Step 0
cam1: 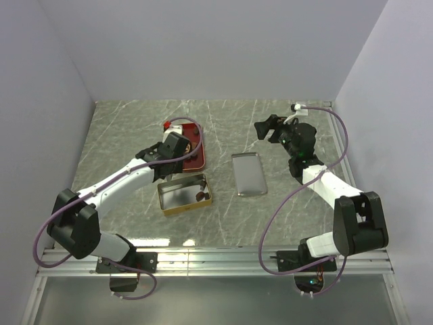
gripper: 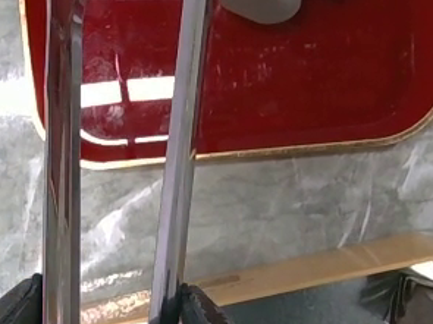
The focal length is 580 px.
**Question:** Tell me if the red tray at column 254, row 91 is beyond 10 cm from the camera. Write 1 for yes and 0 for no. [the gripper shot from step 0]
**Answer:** 1

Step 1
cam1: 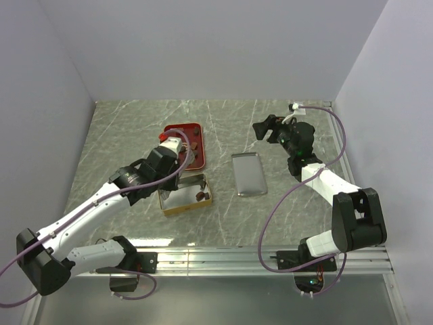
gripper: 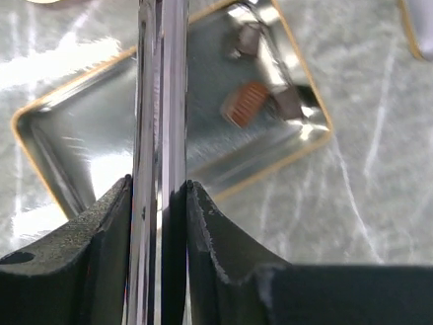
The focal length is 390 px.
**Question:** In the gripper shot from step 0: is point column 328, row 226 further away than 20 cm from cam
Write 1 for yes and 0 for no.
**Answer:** 1

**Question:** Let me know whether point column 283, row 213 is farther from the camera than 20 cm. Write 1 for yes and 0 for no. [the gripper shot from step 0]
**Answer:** 1

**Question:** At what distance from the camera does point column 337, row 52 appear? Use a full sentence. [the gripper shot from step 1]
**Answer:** Looking through the camera, point column 337, row 52 is about 31.5 cm away.

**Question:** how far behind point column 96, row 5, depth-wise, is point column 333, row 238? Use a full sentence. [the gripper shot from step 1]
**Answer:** The depth offset of point column 333, row 238 relative to point column 96, row 5 is 6.9 cm.

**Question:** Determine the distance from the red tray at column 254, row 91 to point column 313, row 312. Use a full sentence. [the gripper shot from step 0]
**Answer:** The red tray at column 254, row 91 and point column 313, row 312 are 10.1 cm apart.

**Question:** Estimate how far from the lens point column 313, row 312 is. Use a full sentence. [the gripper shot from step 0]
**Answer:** Measured from the camera, point column 313, row 312 is 25.7 cm away.

